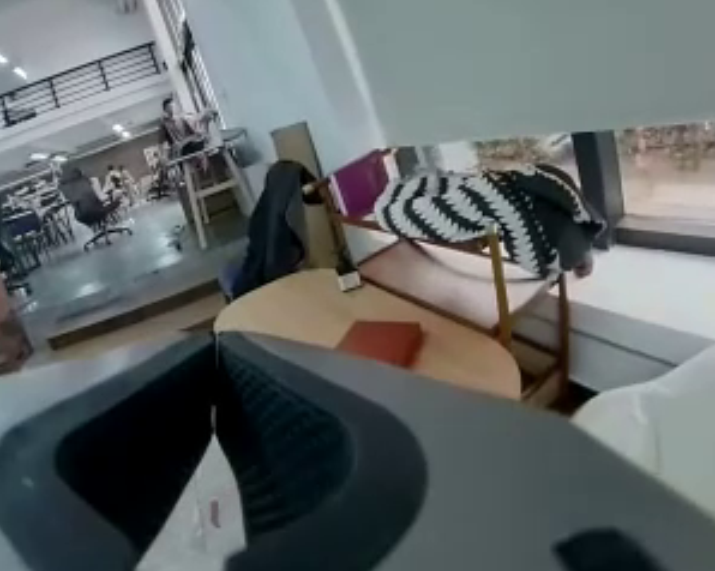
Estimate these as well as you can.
- the spot at pixel column 207, row 97 depth (from camera) (millimeters): 3310
- closer one (the spot at pixel column 459, row 10, the spot at pixel column 401, row 116): spot at pixel column 459, row 10
- the spot at pixel column 238, row 82 camera depth (millimeters): 2432
- the spot at pixel column 365, row 224 camera range (millimeters): 1128
- the spot at pixel column 490, row 32 depth (millimeters): 939
- camera range to the spot at pixel column 440, row 32 (millimeters): 1074
- direct distance the spot at pixel column 440, row 32–the spot at pixel column 365, row 224 (millimeters): 695
